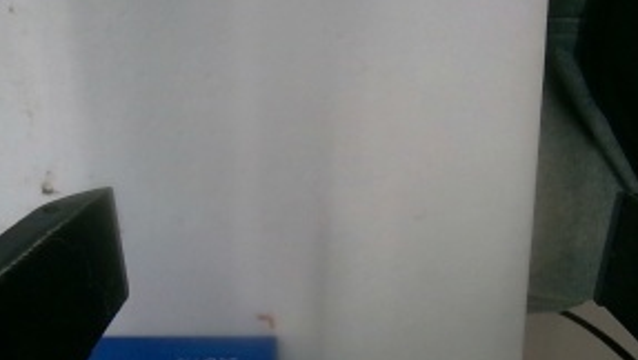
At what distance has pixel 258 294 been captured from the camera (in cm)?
26.6

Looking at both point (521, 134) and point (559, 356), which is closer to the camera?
point (521, 134)

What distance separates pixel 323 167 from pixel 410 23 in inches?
3.29

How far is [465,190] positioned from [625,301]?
17.4cm

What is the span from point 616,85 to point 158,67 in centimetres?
29.2

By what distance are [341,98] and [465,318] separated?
142 millimetres

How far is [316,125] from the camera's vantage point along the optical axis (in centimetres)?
24.8

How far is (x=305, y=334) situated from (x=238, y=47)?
16.0cm

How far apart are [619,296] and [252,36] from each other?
19.8cm

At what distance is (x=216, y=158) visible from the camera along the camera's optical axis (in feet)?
0.822

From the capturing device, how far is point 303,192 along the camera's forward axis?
0.255m

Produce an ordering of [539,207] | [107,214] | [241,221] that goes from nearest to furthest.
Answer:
[107,214] → [241,221] → [539,207]

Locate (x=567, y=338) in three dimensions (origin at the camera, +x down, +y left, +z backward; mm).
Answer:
(331, -518, -1001)

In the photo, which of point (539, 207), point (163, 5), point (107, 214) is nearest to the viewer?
point (107, 214)

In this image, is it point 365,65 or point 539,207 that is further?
point 539,207

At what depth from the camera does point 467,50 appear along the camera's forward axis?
0.796 ft

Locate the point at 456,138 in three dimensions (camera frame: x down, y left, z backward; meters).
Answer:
(-0.021, -0.071, -0.251)

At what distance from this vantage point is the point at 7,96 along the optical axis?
0.242 meters

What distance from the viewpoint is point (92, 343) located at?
0.082 metres

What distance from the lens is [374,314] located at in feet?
0.886

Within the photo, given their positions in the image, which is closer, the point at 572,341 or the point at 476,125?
the point at 476,125

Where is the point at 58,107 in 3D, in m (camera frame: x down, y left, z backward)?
(-0.037, 0.133, -0.244)

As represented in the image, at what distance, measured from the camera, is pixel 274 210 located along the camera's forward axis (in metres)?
0.257
